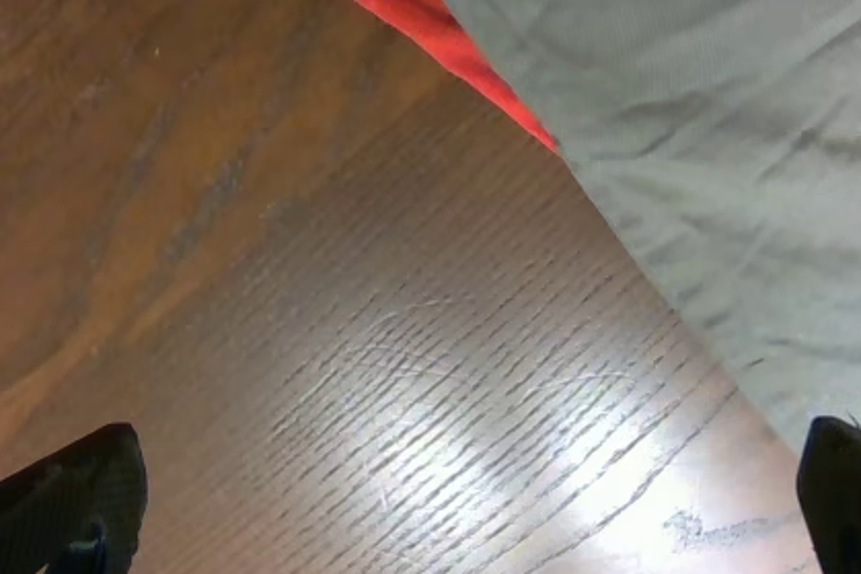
Need the left-right offset of the khaki-grey garment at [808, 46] wrt the fingertips. Right: 9.9 centimeters.
In the wrist-mounted camera's picture, how far above or below the tool's aim does the khaki-grey garment appear? Up: 4.0 centimeters.
What's the forward offset of the khaki-grey garment from the fingertips along the tool axis? ~12.7 centimeters.
